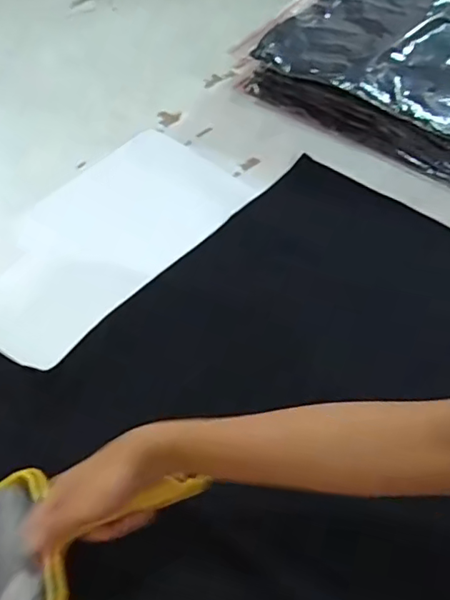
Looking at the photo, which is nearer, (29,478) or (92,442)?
(29,478)

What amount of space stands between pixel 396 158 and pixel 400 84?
0.284 feet

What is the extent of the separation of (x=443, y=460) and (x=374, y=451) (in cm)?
4.2

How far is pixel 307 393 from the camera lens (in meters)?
0.573

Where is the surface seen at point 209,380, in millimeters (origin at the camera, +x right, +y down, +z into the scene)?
(-16, 82, 575)

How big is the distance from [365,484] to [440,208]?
426mm

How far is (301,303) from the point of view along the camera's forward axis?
598 mm

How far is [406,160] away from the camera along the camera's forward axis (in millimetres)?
707

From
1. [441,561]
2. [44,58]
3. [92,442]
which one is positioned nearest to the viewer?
[441,561]

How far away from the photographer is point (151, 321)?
0.565 meters

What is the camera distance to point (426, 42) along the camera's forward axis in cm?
75.0

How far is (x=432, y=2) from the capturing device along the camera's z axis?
2.720ft

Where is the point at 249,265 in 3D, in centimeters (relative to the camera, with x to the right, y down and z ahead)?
(2.7, -3.7, 62.2)

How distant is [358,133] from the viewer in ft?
2.419

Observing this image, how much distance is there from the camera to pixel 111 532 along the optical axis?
1.353 feet

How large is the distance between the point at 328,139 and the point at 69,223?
1.137 ft

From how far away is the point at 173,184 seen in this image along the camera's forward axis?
711 mm

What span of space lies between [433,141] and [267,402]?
0.372 m

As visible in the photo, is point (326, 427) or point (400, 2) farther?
point (400, 2)

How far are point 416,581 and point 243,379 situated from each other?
238mm

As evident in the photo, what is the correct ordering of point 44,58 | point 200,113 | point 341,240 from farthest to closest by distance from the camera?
point 44,58
point 200,113
point 341,240

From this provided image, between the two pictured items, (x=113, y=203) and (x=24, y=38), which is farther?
(x=24, y=38)

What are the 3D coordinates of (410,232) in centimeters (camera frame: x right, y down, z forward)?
(20.8, -7.5, 64.0)
